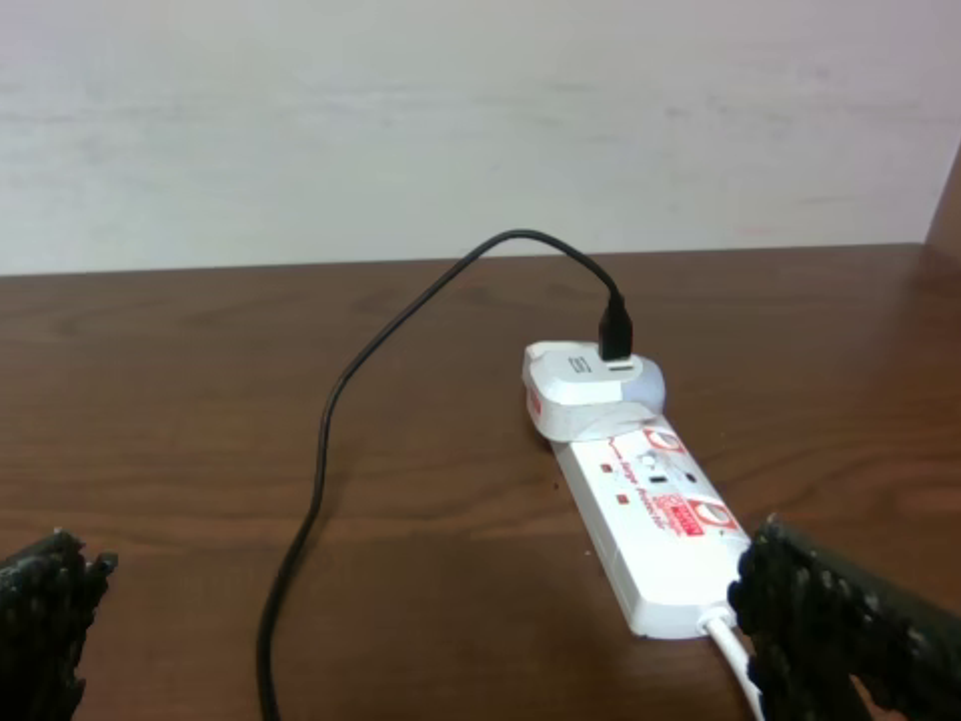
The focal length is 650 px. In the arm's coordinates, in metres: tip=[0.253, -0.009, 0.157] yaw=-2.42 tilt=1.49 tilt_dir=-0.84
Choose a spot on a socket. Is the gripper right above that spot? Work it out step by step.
Socket: pixel (659, 531)
Spot straight below the gripper: below the picture
Offset right in the picture ~ 0.109 m
Offset up in the picture ~ 0.149 m
Picture right, in the arm's axes = (cos(yaw), sin(yaw)) = (cos(-2.42), sin(-2.42)) = (-0.751, -0.661)
Picture up, in the arm's axes = (-sin(yaw), cos(yaw)) = (0.661, -0.751)
Move = offset right * picture right + offset up * picture up = 0.109 * (-0.751, -0.661) + 0.149 * (0.661, -0.751) = (0.017, -0.184) m
New position = tip + move = (0.253, -0.009) + (0.017, -0.184) = (0.270, -0.193) m
Distance to move = sqrt(0.017**2 + (-0.184)**2) = 0.185 m
Lined up (within 0.02 m)? 0.185 >= 0.02, so no
